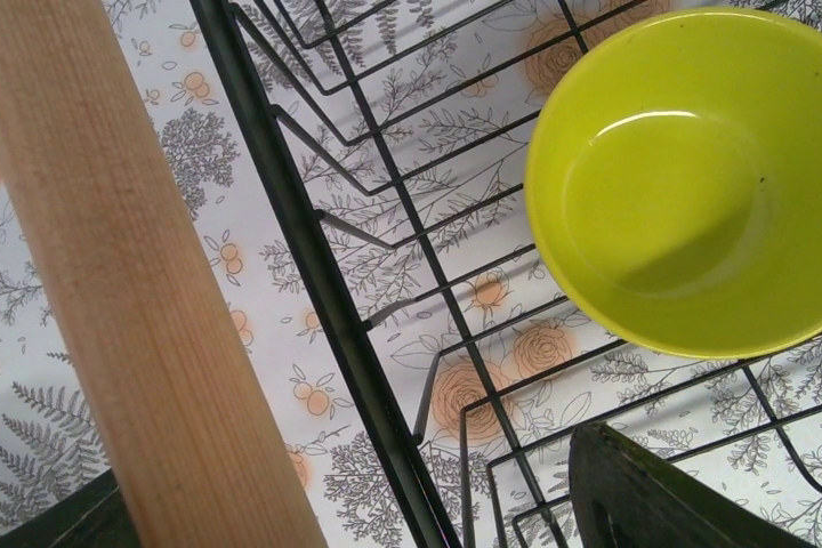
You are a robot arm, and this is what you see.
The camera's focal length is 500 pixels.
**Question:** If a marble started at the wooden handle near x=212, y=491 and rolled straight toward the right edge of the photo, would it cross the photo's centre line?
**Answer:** Yes

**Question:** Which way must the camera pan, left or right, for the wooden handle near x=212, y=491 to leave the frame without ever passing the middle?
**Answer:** Right

